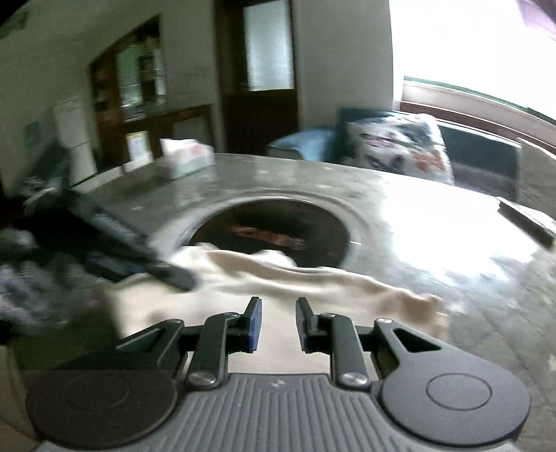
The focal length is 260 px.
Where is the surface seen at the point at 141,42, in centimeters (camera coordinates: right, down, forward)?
(-179.4, -259.2, 224.8)

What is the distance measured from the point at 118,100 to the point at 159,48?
1.710 meters

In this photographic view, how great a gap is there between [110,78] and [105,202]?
14.318 ft

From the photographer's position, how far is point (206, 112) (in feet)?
7.779

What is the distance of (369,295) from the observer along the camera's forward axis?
0.211 m

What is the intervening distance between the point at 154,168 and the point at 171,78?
8.122 feet

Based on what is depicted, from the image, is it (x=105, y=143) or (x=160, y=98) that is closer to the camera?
(x=160, y=98)

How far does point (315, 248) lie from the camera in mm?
323

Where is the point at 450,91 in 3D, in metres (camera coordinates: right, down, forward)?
(1.580, -1.380, 1.677)

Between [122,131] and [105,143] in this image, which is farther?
[105,143]

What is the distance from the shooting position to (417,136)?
133.0 cm

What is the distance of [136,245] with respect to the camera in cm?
17.4

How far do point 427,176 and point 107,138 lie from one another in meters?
4.842

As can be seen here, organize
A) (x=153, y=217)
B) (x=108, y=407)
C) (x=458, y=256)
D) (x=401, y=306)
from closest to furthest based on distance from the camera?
(x=108, y=407), (x=401, y=306), (x=458, y=256), (x=153, y=217)

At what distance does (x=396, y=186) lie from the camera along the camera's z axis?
0.475 metres

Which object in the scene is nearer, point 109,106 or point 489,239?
point 489,239

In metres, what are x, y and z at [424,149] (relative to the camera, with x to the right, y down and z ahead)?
(0.871, -0.549, 1.300)

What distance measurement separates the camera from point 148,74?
8.505ft

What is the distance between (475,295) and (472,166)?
5.539 ft

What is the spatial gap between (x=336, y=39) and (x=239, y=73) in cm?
115.1

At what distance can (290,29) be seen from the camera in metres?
1.575

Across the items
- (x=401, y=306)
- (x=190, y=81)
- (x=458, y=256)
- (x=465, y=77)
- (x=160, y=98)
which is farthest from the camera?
(x=160, y=98)

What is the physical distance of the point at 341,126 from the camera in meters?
1.712
